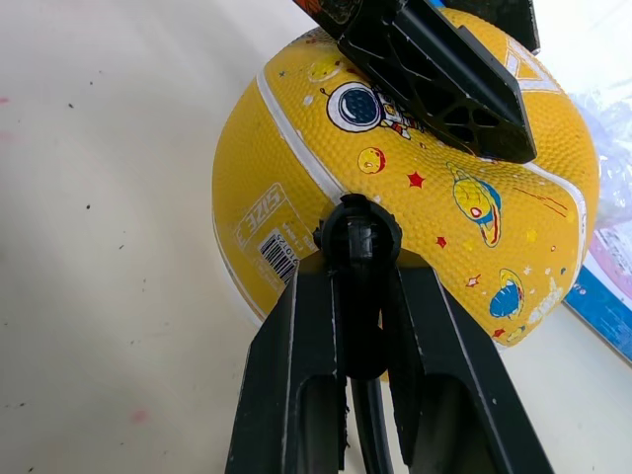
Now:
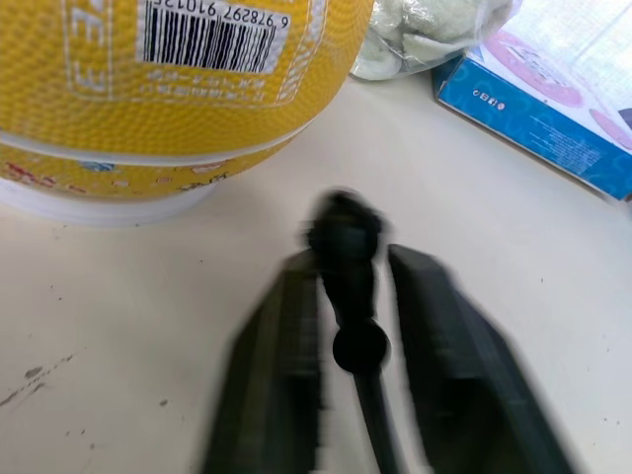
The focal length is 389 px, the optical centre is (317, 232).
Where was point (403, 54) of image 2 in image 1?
hidden
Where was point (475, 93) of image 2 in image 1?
hidden
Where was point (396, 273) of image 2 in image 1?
on the gripper
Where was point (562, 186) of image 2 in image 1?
[617, 366]
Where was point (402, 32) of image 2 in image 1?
hidden
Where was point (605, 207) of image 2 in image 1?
out of view
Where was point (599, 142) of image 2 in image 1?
out of view
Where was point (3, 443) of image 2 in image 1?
out of view
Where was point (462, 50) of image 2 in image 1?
hidden
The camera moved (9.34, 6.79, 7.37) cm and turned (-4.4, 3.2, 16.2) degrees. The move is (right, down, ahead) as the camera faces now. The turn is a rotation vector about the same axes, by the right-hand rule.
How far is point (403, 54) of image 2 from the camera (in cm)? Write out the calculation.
Same point in image 1: hidden, so can't triangulate
Depth by eye ≈ 32.9 cm
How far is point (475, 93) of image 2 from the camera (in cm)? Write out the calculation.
Same point in image 1: hidden, so can't triangulate
Depth by eye ≈ 34.5 cm
